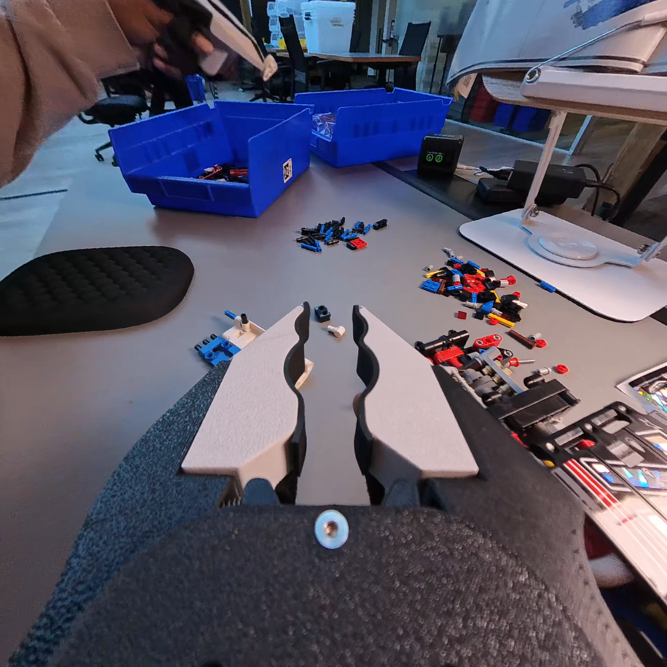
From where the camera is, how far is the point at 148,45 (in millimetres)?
337

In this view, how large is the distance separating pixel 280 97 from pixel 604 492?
201.62 inches

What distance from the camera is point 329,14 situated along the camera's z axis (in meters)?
3.243

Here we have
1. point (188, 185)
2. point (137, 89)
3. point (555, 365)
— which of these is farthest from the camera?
point (137, 89)

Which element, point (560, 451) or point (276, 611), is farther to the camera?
point (560, 451)

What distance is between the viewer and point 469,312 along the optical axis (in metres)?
0.281

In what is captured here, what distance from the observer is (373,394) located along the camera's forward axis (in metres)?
0.082

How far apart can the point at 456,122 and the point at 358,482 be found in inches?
221.21

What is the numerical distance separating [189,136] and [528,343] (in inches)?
24.64

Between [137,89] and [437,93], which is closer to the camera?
[137,89]

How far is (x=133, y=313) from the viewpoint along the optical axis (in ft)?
0.856

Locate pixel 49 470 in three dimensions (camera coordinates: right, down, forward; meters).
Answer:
(-0.180, 0.087, 0.177)

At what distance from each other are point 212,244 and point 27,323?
0.199 meters

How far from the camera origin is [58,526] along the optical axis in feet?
0.513

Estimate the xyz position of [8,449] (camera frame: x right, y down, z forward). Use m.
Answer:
(-0.216, 0.077, 0.186)

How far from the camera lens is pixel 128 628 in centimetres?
3.9

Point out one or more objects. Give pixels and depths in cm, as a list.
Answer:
- grey table (252, 274): 32.6 cm
- partly built model (505, 379): 18.3 cm
- instruction booklet (631, 487): 10.8 cm
- white-and-blue assembly (231, 339): 24.5 cm
- white pin (336, 330): 25.3 cm

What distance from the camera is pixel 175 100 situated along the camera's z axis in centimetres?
248.7
